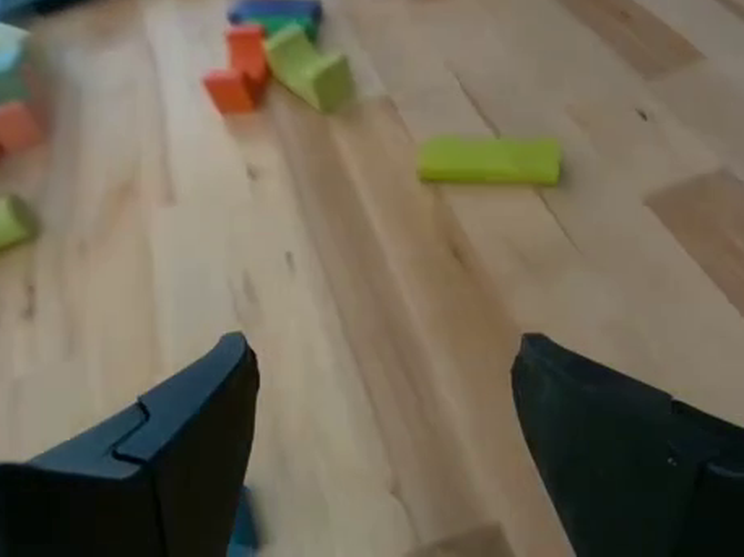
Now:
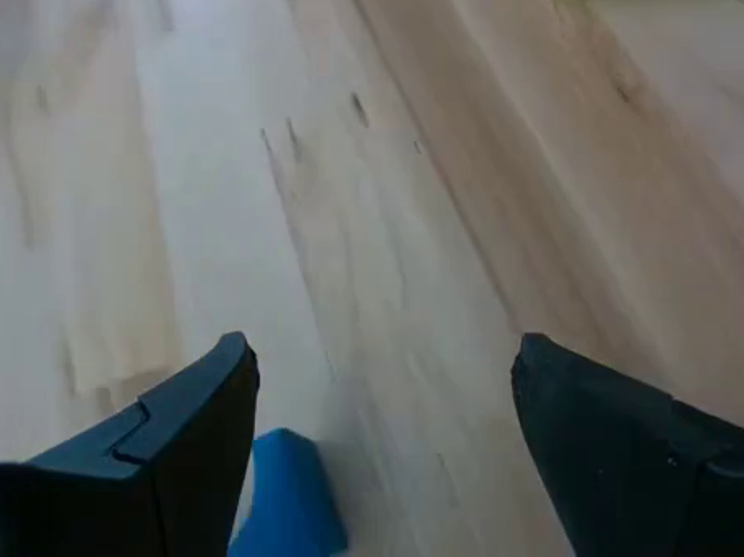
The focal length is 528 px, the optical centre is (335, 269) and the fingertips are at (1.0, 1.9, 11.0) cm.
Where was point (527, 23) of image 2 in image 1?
[401, 203]
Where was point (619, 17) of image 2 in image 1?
[459, 200]
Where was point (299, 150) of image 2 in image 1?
[251, 292]
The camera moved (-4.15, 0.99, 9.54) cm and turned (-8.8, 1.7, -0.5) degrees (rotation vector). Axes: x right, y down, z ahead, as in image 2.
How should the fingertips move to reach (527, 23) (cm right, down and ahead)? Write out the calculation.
In image 1: (401, 203)
Lens distortion: small
With the camera's turn undone = (401, 203) rotated by (8.8, -1.7, 0.5) degrees = (388, 119)
Disparity in x = 388 - 527 = -139 px
Pixels from centre = 388 - 335 = 53 px
Depth = (focal length · move right - pixels from centre · move ahead) / disparity = (528 · (-4.15) - 53 · 9.54) / (-139) = (-2191.2 - 505.62) / (-139) = -2696.82 / (-139) = 19.4 cm
Right of the camera = (x - centre x) · depth / focal length = (527 - 335) · 19.4 / 528 = 7.1 cm
Down from the camera = (y - centre y) · depth / focal length = (23 - 269) · 19.4 / 528 = -9.0 cm
From the fingertips = (right, down, depth) - fingertips = (7.1, -9.0, 19.4) - (1.0, 1.9, 11.0) = (6.1, -10.9, 8.4) cm
Between the fingers? no
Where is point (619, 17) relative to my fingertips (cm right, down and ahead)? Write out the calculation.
In image 1: (459, 200)
Lens distortion: small
With the camera's turn undone = (459, 200) rotated by (8.8, -1.7, 0.5) degrees = (447, 117)
Disparity in x = 447 - 619 = -172 px
Pixels from centre = 447 - 335 = 112 px
Depth = (focal length · move right - pixels from centre · move ahead) / disparity = (528 · (-4.15) - 112 · 9.54) / (-172) = (-2191.2 - 1068.48) / (-172) = -3259.68 / (-172) = 19.0 cm
Right of the camera ≈ 10.4 cm
Down from the camera ≈ -9.2 cm
From the fingertips = (right, down, depth) - fingertips = (10.4, -9.2, 19.0) - (1.0, 1.9, 11.0) = (9.4, -11.1, 8.0) cm
Between the fingers? no
